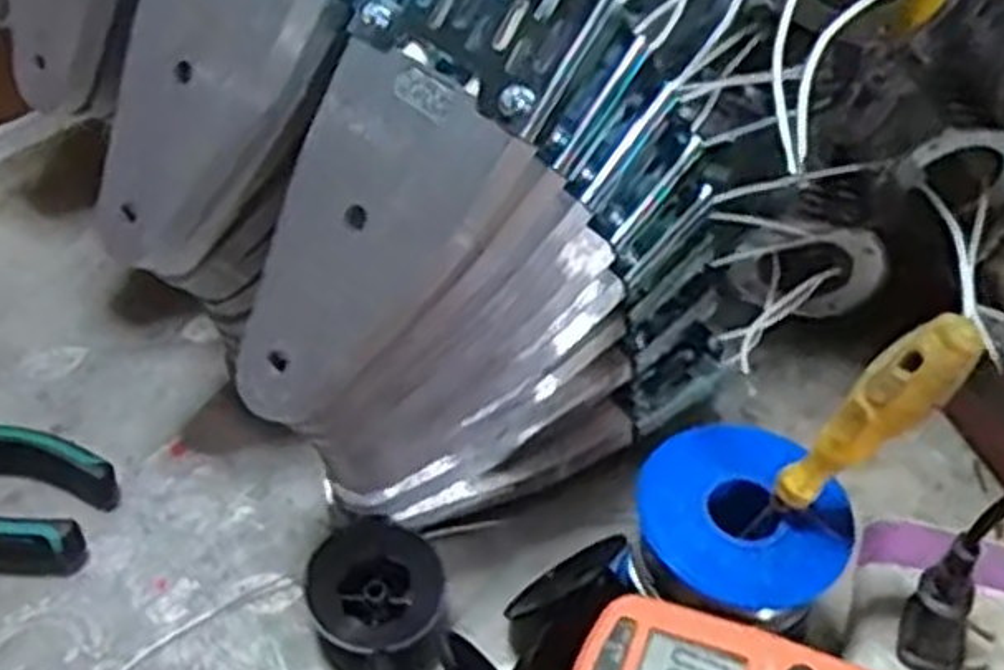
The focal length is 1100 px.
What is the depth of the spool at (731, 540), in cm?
36.4
